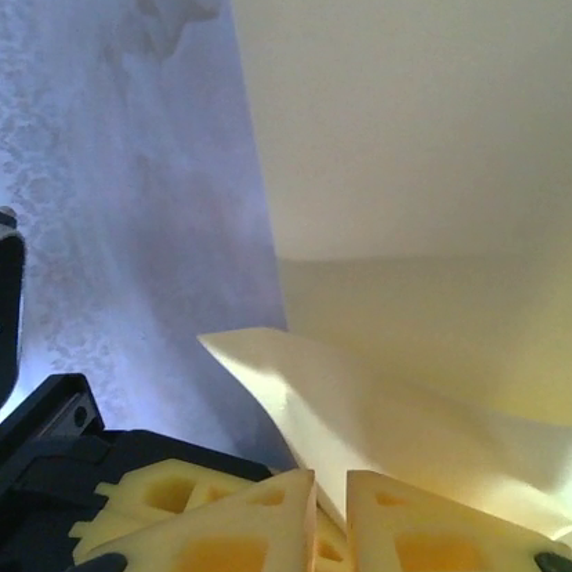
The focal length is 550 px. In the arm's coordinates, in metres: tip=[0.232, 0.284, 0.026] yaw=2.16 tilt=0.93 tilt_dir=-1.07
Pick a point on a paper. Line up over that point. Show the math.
Paper: at (440, 412)
Where the gripper would land: (384, 469)
Gap right in the image ~ 0.009 m
Gap up in the image ~ 0.016 m
Image right, in the arm's axes = (cos(yaw), sin(yaw)) = (cos(2.16), sin(2.16)) = (-0.556, 0.831)
Image up, in the arm's axes = (-sin(yaw), cos(yaw)) = (-0.831, -0.556)
Move = gap right * image right + gap up * image up = 0.009 * (-0.556, 0.831) + 0.016 * (-0.831, -0.556) = (-0.018, -0.001) m
New position = tip + move = (0.232, 0.284) + (-0.018, -0.001) = (0.214, 0.283) m
Length of the move = sqrt((-0.018)**2 + (-0.001)**2) = 0.018 m
Already lined up (within 0.02 m)? 0.018 < 0.02, so yes
